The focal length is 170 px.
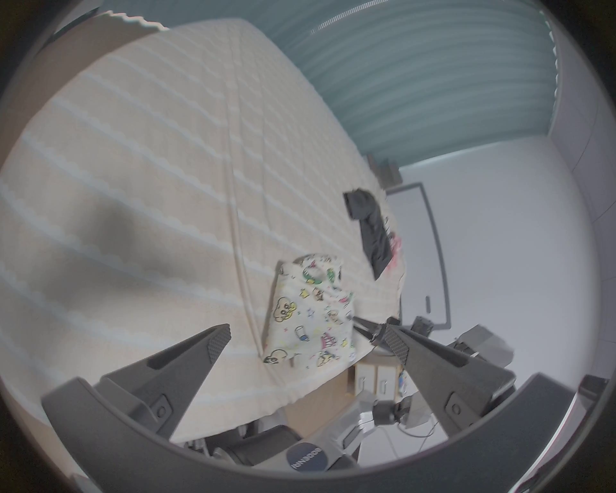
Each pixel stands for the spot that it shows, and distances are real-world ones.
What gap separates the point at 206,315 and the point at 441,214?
193.6 cm

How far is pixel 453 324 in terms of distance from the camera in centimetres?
103.0

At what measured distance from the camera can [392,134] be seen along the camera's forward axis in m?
1.329

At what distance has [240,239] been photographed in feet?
0.904

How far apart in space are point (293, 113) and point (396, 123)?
50.89 inches

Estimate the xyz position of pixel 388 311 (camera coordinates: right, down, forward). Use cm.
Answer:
(53.9, 43.1, 100.5)

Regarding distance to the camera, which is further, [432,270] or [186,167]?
[432,270]

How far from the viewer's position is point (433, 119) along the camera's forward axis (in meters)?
1.070

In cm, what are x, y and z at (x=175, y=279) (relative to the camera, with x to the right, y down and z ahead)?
(-17.4, 4.2, 18.0)

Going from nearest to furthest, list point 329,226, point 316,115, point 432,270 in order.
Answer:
point 329,226, point 316,115, point 432,270

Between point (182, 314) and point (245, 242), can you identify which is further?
point (245, 242)

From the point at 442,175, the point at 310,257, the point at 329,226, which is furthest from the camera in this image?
the point at 442,175

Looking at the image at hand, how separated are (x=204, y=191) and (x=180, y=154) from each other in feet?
0.249

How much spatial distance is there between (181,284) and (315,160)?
0.568 metres

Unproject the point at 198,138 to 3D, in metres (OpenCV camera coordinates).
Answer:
(-0.196, -0.193, 0.230)

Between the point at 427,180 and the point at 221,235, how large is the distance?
81.43 inches

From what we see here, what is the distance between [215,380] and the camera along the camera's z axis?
0.181 meters

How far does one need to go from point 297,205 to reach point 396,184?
1786mm

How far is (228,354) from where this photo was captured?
210 millimetres

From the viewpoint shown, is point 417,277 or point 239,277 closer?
point 239,277

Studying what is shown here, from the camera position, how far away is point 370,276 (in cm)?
80.2

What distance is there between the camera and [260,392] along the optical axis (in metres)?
0.231

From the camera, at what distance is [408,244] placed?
4.877ft
